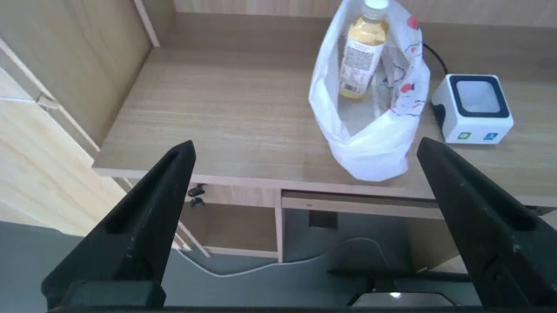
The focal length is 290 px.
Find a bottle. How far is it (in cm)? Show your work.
Pixel: (368, 30)
Opposite edges: (346, 41), (380, 53)
Span in the image = sqrt((380 - 346)^2 + (53 - 41)^2) = 36 px
True span: about 5.9 cm
Distance from the camera = focal length * true span / span in the image = 290 * 5.9 / 36 = 47.5 cm
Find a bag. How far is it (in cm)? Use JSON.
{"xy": [366, 156], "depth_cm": 41.1}
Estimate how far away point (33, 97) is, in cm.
41.9
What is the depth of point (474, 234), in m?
0.092
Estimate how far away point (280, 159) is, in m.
0.493
